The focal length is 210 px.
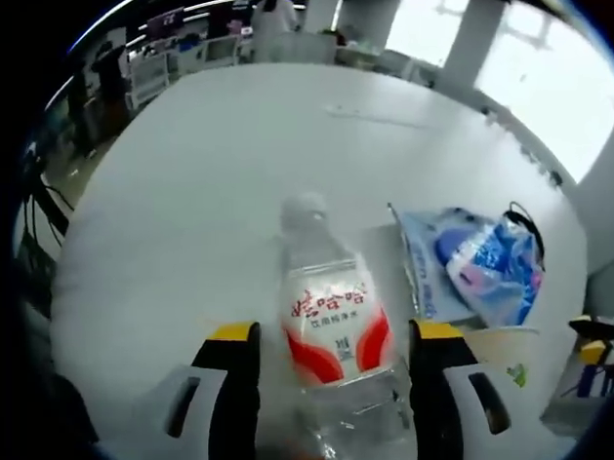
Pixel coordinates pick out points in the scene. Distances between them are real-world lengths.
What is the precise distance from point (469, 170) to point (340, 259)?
357 millimetres

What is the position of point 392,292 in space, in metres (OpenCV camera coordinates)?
(0.066, 0.049, 0.145)

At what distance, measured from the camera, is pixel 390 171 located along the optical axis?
237 millimetres

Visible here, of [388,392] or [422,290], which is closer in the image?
[388,392]

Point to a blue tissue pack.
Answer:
(488, 264)

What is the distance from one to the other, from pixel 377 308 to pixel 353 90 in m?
0.550

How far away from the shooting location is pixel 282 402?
95 millimetres

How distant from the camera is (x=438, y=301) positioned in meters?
0.130

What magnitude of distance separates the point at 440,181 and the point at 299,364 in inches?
11.11

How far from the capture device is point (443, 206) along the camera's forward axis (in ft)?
0.691

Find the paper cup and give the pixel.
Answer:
(504, 359)

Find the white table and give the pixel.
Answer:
[191, 172]

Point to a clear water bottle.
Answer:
(333,312)

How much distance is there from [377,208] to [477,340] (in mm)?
150

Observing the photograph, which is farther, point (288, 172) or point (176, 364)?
point (288, 172)

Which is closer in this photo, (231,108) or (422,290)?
(422,290)

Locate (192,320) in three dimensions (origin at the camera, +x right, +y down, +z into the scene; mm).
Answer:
(-83, 62, 121)

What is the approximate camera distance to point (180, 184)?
0.195 m

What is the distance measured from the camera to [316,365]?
2.79 inches

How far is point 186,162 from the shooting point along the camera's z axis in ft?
0.713

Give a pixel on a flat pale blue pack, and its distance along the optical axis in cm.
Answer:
(418,279), 13.3 cm

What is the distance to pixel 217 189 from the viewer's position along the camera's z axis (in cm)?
19.3
